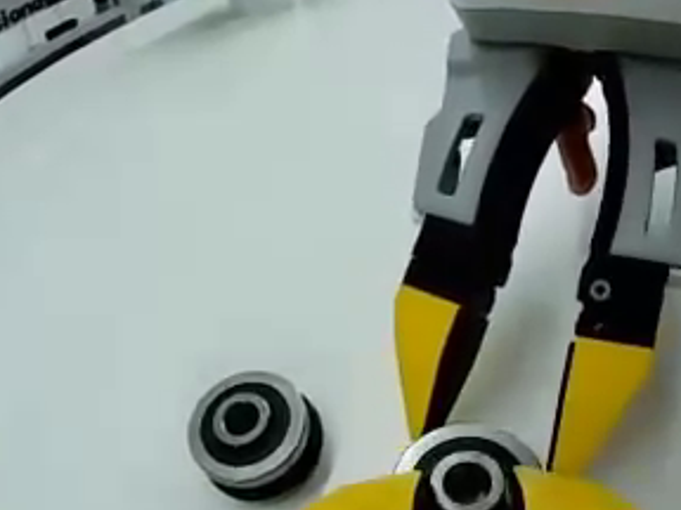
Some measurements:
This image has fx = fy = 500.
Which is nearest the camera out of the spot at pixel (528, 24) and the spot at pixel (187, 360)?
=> Depth-wise, of the spot at pixel (528, 24) and the spot at pixel (187, 360), the nearer is the spot at pixel (528, 24).
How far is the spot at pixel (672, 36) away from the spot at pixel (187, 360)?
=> The 3D distance between the spot at pixel (672, 36) and the spot at pixel (187, 360) comes to 20 centimeters.
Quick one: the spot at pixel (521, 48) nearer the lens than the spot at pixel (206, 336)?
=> yes
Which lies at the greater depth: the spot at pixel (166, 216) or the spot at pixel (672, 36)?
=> Of the spot at pixel (166, 216) and the spot at pixel (672, 36), the more remote from the camera is the spot at pixel (166, 216).
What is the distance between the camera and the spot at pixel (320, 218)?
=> The estimated depth of the spot at pixel (320, 218) from the camera is 26 centimeters.
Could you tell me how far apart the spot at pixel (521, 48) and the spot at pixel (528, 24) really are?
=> The segment joining the spot at pixel (521, 48) and the spot at pixel (528, 24) has a length of 2 centimeters.
